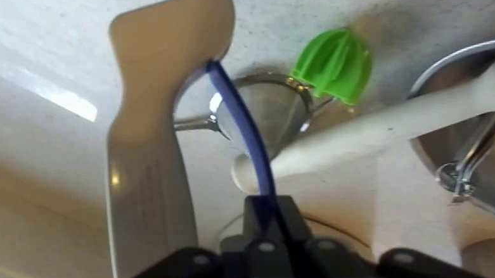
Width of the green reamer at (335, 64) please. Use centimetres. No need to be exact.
6 cm
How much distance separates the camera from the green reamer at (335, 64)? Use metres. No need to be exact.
0.36 m
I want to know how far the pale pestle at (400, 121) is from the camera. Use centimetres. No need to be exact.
37 cm
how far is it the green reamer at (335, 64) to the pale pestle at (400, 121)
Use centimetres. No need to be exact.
7 cm
